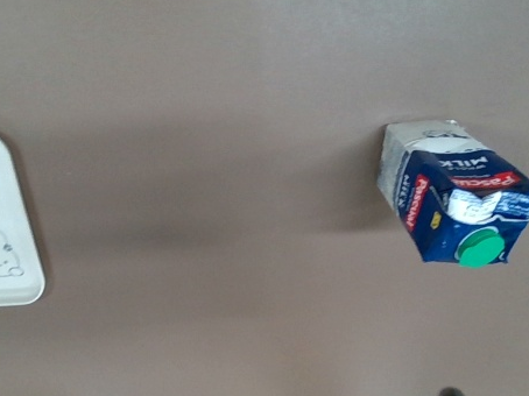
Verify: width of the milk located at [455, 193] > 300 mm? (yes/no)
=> No.
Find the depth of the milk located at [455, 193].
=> Depth: 313 mm.
